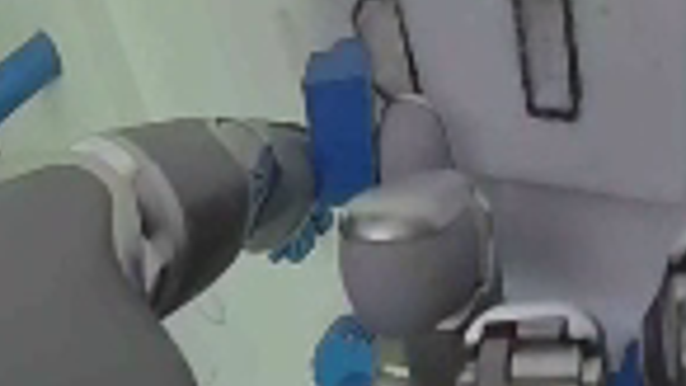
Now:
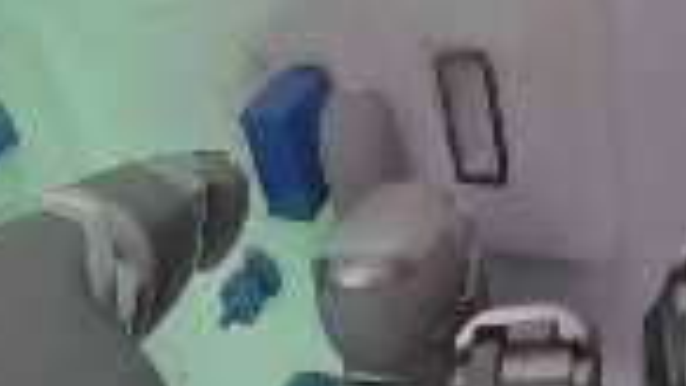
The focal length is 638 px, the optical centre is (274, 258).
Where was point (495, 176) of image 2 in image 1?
[567, 110]
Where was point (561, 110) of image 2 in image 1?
[638, 45]
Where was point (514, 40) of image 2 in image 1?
out of view
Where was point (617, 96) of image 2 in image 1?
out of view
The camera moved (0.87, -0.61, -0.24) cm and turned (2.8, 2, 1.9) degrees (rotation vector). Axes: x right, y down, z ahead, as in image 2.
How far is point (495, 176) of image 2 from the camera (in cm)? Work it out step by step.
Match in image 1: (567, 110)
Lens distortion: too large to triangulate
Depth ≈ 11.8 cm
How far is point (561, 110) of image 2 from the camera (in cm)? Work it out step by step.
Match in image 1: (638, 45)
Lens distortion: too large to triangulate
Depth ≈ 10.4 cm
